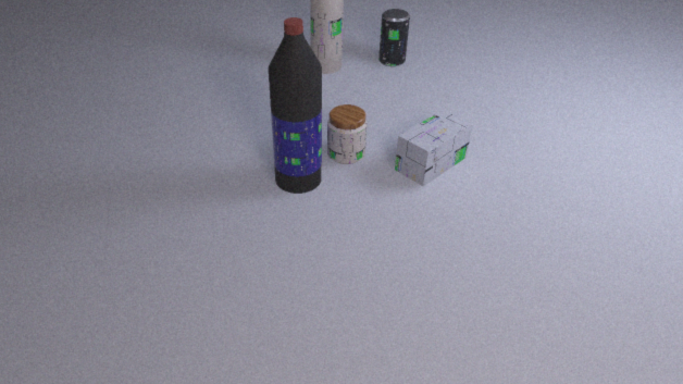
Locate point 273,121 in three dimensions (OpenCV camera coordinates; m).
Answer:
(-0.117, -0.121, 1.005)

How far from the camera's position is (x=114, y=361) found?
0.791 m

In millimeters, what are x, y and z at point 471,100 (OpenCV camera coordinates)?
(288, -204, 1342)

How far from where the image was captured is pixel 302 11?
1713 mm

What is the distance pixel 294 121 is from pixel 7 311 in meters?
0.535

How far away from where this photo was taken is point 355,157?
3.734 feet

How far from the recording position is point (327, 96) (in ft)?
4.424

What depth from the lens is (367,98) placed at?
1.344 m

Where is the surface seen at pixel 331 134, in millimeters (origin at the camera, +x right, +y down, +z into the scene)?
(-21, -109, 1118)

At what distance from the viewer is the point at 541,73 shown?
1.443 metres

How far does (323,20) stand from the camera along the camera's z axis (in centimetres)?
134.3

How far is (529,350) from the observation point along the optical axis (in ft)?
2.724

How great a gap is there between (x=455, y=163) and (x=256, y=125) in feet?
1.383

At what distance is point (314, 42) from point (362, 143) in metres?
0.379

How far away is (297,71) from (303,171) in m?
0.195

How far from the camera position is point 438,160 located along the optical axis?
3.598 ft
